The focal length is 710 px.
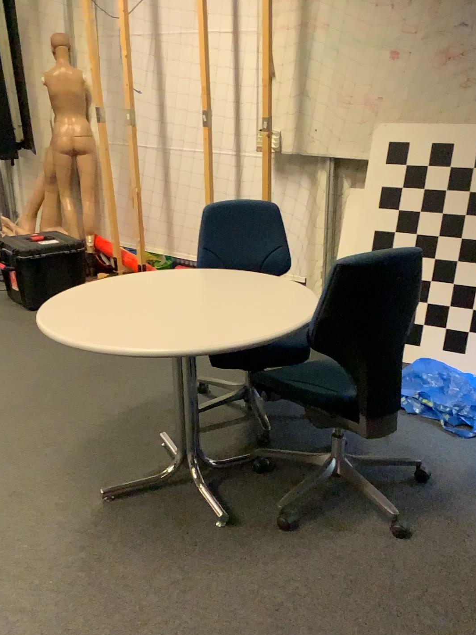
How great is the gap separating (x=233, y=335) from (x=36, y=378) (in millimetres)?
1904

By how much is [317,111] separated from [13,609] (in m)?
3.21

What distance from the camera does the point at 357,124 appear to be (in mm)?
4113

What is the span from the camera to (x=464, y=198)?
12.2 feet

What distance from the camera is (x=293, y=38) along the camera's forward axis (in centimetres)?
418

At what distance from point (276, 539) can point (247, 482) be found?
0.39 meters

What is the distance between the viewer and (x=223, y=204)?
3309 mm

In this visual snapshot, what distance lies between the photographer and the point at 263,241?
3.24m

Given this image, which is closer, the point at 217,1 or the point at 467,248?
the point at 467,248

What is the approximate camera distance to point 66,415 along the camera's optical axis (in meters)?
3.31

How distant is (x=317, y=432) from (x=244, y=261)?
0.86 m

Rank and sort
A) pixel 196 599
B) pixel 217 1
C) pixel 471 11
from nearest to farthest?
pixel 196 599 → pixel 471 11 → pixel 217 1

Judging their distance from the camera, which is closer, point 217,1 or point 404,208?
point 404,208

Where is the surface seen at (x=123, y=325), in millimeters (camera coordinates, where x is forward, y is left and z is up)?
(2261, 363, -26)

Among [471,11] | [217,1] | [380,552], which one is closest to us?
[380,552]

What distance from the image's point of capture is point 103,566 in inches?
88.9

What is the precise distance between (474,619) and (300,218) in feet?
9.91

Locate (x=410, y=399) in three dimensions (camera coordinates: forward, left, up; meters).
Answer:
(3.34, -0.82, -0.39)

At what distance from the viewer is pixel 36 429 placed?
318 centimetres

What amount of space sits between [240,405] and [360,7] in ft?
7.44

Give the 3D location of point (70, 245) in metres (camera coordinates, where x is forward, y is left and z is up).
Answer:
(4.86, 1.14, 0.49)

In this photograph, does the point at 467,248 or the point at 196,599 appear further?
the point at 467,248

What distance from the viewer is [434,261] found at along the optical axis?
12.4 ft
